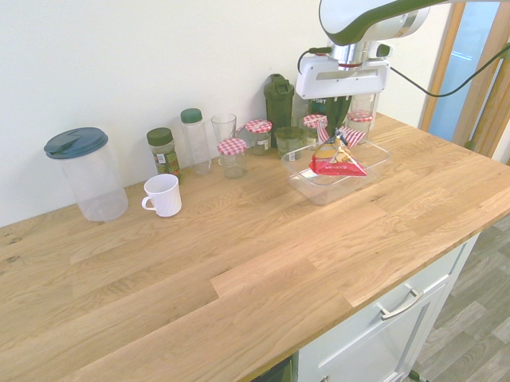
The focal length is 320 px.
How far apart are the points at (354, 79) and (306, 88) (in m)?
0.105
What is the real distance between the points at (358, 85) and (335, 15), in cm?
22.7
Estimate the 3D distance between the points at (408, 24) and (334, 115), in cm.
23.5
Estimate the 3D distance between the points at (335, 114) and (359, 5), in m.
0.284
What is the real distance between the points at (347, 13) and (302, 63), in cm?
17.4
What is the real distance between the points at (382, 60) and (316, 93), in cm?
14.2
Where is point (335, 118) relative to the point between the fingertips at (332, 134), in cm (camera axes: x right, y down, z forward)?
-0.4, -2.7, -3.6
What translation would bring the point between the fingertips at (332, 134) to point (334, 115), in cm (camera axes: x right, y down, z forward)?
-0.7, -3.3, -4.2
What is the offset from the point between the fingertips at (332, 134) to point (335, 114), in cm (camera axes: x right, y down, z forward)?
-0.3, -3.5, -4.2
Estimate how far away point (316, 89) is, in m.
0.641
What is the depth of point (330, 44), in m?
0.604
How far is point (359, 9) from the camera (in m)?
0.432
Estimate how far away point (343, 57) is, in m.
0.597
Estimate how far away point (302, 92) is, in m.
0.637
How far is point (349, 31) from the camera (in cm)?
45.9
